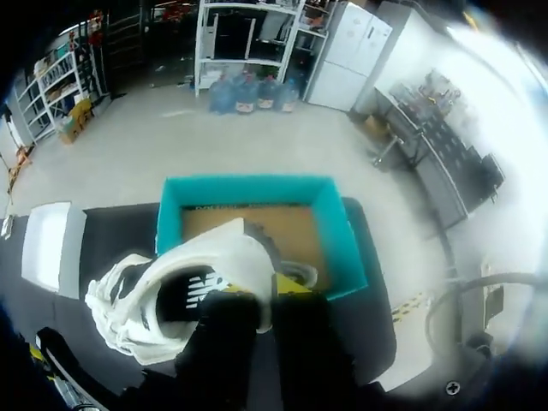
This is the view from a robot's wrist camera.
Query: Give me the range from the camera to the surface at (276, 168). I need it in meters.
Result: Approximately 1.68 metres.
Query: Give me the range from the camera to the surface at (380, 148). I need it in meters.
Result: Approximately 2.34 metres.
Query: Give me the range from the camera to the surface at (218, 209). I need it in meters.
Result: Approximately 0.50 metres.
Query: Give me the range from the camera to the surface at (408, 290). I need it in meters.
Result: Approximately 1.28 metres.
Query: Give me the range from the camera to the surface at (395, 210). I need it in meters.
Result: Approximately 1.75 metres.
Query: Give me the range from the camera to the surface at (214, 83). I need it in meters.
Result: Approximately 1.62 metres.
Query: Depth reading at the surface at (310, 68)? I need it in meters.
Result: Approximately 2.03 metres.
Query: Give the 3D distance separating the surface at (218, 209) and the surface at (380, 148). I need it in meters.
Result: Approximately 2.80 metres.
